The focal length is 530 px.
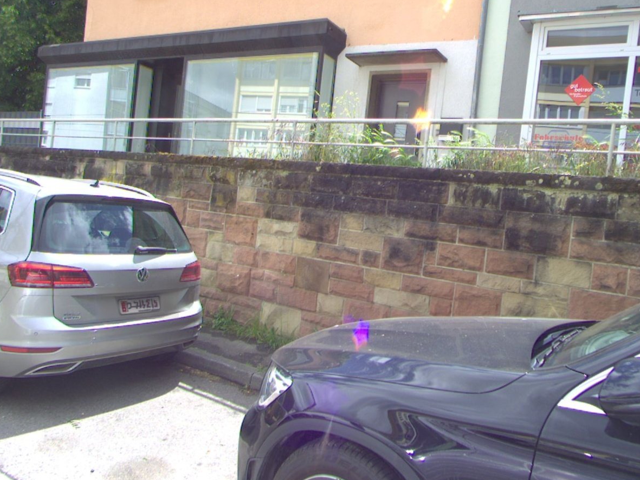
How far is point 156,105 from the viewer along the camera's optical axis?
12661mm

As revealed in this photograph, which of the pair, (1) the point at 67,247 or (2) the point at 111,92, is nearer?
(1) the point at 67,247

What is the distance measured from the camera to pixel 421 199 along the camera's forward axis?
466 centimetres

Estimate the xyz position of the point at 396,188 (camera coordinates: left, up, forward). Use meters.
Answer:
(-0.71, 0.45, 4.82)

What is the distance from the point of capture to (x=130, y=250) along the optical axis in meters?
4.28

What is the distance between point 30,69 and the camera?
16.9m

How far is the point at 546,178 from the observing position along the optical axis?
3964 millimetres

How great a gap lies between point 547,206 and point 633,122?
104 cm

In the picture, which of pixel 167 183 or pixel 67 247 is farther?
pixel 167 183

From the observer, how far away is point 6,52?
1483cm

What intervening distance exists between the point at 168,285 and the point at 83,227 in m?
0.77

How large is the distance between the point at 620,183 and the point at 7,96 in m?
17.1

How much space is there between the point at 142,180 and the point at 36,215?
2.98 m

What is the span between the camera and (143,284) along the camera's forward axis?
165 inches

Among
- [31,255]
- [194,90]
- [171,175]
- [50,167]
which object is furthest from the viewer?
[194,90]

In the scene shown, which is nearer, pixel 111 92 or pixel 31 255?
pixel 31 255

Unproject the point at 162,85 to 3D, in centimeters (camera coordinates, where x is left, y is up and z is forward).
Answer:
(356, 343, 1269)

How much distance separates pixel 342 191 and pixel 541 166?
1.83 metres

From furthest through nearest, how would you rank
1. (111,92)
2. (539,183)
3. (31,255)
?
(111,92), (539,183), (31,255)

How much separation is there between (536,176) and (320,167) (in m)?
2.13

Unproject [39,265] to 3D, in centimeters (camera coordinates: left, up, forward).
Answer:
(185, -16, 374)

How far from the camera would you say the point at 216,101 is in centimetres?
1242

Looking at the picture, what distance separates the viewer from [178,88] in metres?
12.8
